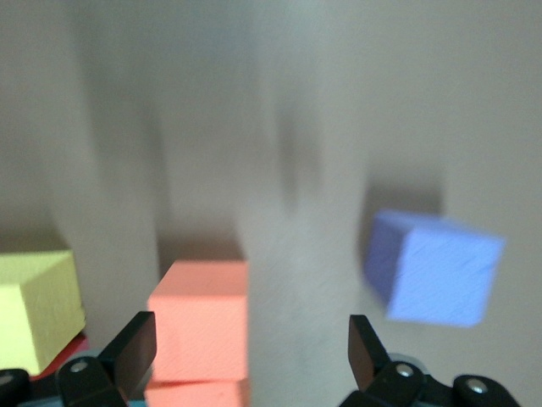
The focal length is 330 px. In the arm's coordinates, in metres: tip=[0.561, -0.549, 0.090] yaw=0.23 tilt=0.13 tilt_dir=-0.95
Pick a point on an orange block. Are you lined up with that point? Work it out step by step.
Orange block: pixel (198, 304)
Going straight down, the gripper lands at: (254, 261)
Offset right in the picture ≈ -0.032 m
Offset up in the picture ≈ 0.001 m
Picture right, in the arm's axes = (cos(yaw), sin(yaw)) = (cos(0.23), sin(0.23)) = (0.974, 0.228)
Picture up, in the arm's axes = (-sin(yaw), cos(yaw)) = (-0.228, 0.974)
Move = offset right × picture right + offset up × picture up = -0.032 × (0.974, 0.228) + 0.001 × (-0.228, 0.974) = (-0.031, -0.006) m
Goal = tip + move = (0.561, -0.549) + (-0.031, -0.006) = (0.530, -0.555) m
Length of the move = √((-0.031)² + (-0.006)²) = 0.032 m
Lined up (within 0.02 m)? 0.032 ≥ 0.02, so no
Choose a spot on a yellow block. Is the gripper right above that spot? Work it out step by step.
Yellow block: pixel (42, 314)
Going straight down, the gripper lands at: (254, 261)
Offset right in the picture ≈ -0.140 m
Offset up in the picture ≈ -0.016 m
Picture right, in the arm's axes = (cos(yaw), sin(yaw)) = (cos(0.23), sin(0.23)) = (0.974, 0.228)
Picture up, in the arm's axes = (-sin(yaw), cos(yaw)) = (-0.228, 0.974)
Move = offset right × picture right + offset up × picture up = -0.140 × (0.974, 0.228) + (-0.016) × (-0.228, 0.974) = (-0.133, -0.048) m
Goal = tip + move = (0.561, -0.549) + (-0.133, -0.048) = (0.428, -0.597) m
Length of the move = √((-0.133)² + (-0.048)²) = 0.141 m
Lined up (within 0.02 m)? 0.141 ≥ 0.02, so no
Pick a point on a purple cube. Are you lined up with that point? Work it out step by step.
Purple cube: pixel (432, 266)
Going straight down, the gripper lands at: (254, 261)
Offset right in the picture ≈ 0.111 m
Offset up in the picture ≈ 0.015 m
Picture right, in the arm's axes = (cos(yaw), sin(yaw)) = (cos(0.23), sin(0.23)) = (0.974, 0.228)
Picture up, in the arm's axes = (-sin(yaw), cos(yaw)) = (-0.228, 0.974)
Move = offset right × picture right + offset up × picture up = 0.111 × (0.974, 0.228) + 0.015 × (-0.228, 0.974) = (0.105, 0.040) m
Goal = tip + move = (0.561, -0.549) + (0.105, 0.040) = (0.666, -0.509) m
Length of the move = √(0.105² + 0.040²) = 0.112 m
Lined up (within 0.02 m)? 0.112 ≥ 0.02, so no
